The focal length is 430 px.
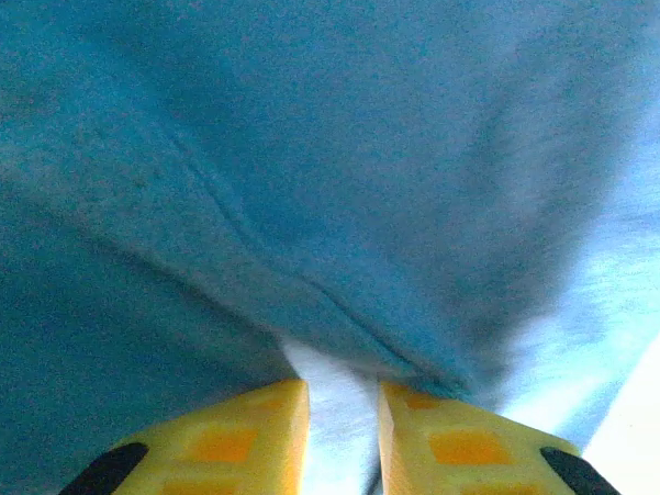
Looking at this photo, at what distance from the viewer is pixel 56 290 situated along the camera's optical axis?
0.07 m

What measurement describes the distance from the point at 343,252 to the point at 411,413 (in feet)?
0.10

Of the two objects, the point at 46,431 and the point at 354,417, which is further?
the point at 354,417

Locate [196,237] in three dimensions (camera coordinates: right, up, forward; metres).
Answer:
(-0.022, 0.002, 0.069)

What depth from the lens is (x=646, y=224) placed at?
11.6 centimetres

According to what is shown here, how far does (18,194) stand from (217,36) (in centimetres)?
3.5

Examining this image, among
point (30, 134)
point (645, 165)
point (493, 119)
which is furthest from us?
point (645, 165)

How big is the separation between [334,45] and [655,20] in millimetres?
77

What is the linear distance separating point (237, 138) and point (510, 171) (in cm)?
6.0

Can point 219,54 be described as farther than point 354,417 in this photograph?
No

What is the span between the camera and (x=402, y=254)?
0.09m

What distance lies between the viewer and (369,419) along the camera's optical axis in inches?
4.08

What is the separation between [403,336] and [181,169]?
56 millimetres

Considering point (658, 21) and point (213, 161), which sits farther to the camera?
point (658, 21)

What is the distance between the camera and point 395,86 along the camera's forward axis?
76 mm

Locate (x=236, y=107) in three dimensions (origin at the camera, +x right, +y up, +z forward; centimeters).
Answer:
(-1.5, 2.2, 6.8)

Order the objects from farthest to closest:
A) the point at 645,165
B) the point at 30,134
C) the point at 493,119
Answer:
the point at 645,165 > the point at 493,119 > the point at 30,134

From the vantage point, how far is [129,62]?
60 mm

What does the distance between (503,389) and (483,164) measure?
64 mm

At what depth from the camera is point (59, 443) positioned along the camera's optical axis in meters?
0.07

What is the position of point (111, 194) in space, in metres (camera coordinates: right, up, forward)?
(-0.032, 0.008, 0.062)

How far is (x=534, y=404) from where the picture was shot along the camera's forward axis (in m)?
0.12

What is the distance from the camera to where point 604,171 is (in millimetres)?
104
